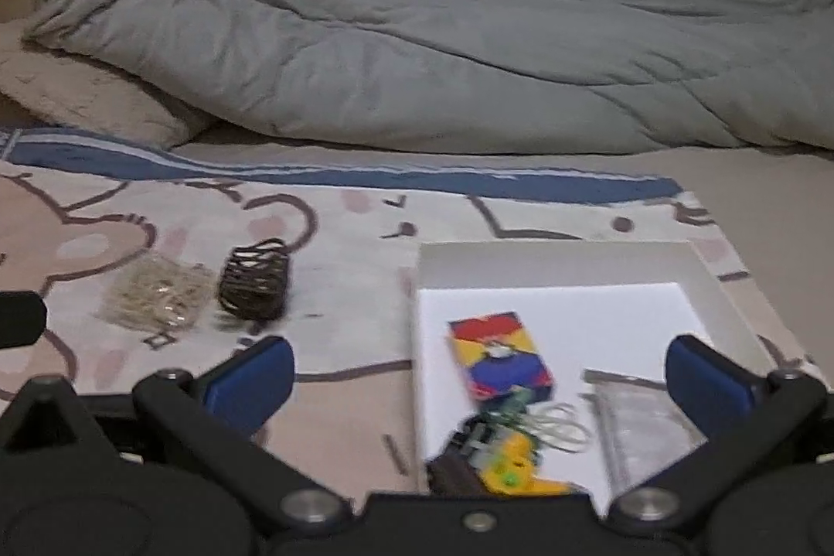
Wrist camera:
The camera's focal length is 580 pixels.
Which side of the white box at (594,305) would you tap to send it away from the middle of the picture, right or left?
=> left
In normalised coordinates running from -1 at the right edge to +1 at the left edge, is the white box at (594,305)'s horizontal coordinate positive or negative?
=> negative
